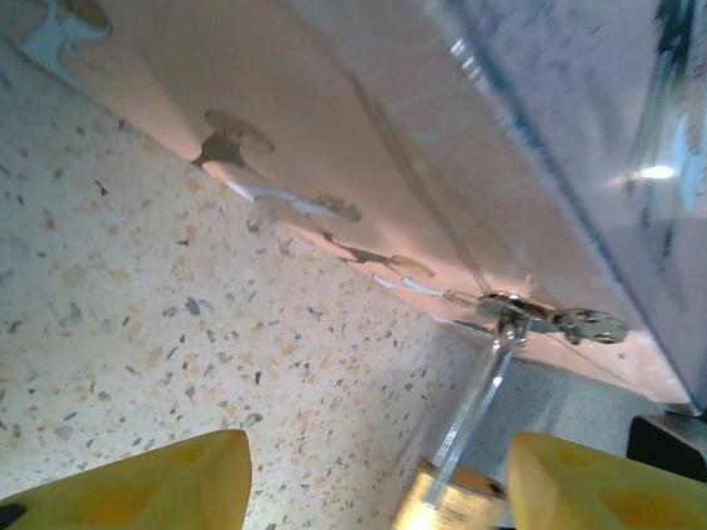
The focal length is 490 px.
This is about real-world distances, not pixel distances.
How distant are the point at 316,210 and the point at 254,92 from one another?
46mm

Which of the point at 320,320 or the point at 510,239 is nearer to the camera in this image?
the point at 510,239

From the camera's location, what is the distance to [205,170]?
0.122 meters

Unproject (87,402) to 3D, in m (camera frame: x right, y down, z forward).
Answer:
(-0.058, 0.030, 0.108)

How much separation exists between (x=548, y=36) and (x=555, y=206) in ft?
0.080

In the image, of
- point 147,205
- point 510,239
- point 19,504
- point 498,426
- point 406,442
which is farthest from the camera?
point 498,426

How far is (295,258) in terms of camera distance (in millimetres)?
145

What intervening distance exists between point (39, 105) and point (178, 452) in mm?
72

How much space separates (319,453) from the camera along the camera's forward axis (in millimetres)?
159

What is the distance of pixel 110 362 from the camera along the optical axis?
11.1cm

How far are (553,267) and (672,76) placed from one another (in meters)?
0.054

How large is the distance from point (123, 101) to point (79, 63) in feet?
0.034

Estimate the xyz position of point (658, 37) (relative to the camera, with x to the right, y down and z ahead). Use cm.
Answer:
(6.1, -4.6, 9.7)

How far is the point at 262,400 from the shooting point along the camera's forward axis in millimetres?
141

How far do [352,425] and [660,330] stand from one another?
3.92 inches

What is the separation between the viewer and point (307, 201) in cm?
11.6

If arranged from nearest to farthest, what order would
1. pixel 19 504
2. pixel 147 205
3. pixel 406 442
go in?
pixel 19 504
pixel 147 205
pixel 406 442

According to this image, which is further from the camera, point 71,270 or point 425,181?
point 71,270

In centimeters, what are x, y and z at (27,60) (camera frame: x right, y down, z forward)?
(-6.2, -3.9, 9.6)

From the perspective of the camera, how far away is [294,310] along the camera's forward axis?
146 millimetres

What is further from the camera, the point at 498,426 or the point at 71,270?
the point at 498,426

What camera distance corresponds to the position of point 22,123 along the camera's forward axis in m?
0.096

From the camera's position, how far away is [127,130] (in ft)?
0.359
